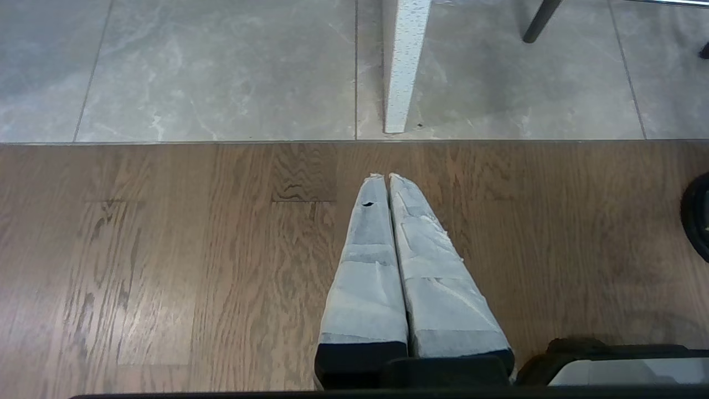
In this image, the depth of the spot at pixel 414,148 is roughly 76.6 cm.
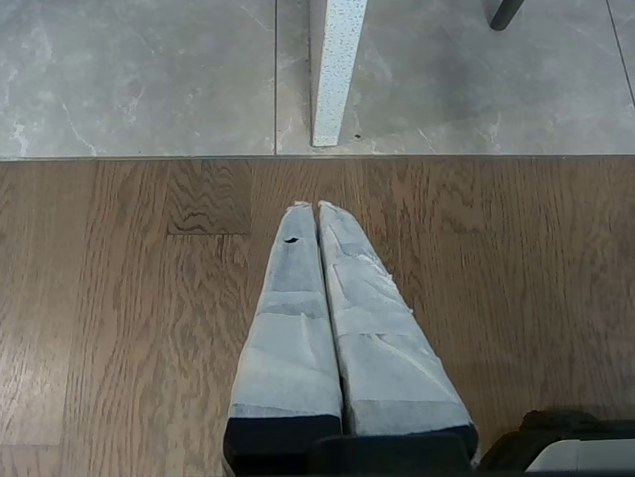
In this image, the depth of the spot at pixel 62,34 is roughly 81.0 cm.
